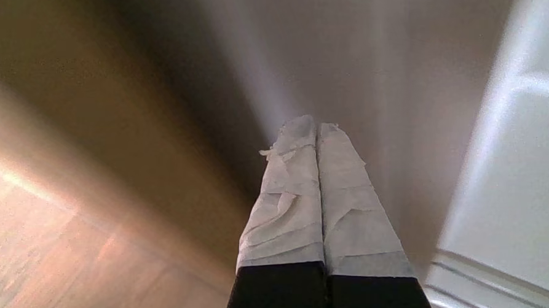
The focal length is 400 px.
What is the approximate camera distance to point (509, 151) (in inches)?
28.75

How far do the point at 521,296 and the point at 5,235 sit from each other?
110.5 centimetres

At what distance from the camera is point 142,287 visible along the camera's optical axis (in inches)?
32.99

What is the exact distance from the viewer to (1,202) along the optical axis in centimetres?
103.2

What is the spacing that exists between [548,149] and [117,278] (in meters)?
0.885

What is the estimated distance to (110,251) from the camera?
35.20 inches

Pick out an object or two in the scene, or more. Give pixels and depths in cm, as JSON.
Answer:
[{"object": "wooden floor", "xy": [1, 264], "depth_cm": 94.0}]

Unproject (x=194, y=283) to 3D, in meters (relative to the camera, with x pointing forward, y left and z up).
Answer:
(0.825, 0.163, -0.265)

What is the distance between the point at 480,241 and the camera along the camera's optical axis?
677 mm

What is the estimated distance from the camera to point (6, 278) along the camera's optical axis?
36.19 inches

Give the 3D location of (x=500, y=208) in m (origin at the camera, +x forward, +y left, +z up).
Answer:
(0.692, -0.392, -0.095)

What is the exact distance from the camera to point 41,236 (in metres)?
0.953

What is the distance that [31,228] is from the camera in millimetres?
972

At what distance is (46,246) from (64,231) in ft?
0.169

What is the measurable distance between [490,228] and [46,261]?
931 mm
